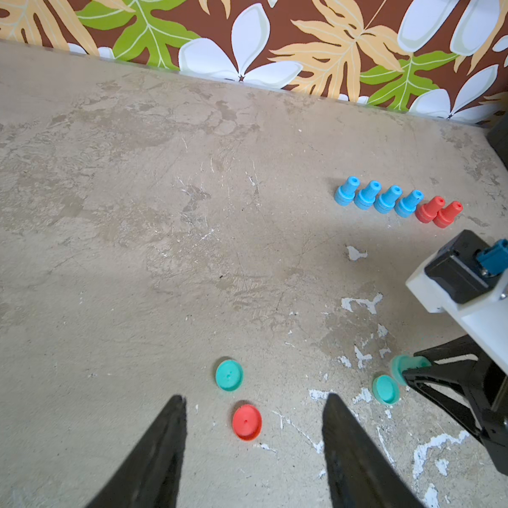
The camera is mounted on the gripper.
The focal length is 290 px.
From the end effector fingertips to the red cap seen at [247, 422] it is 7.3 inches.
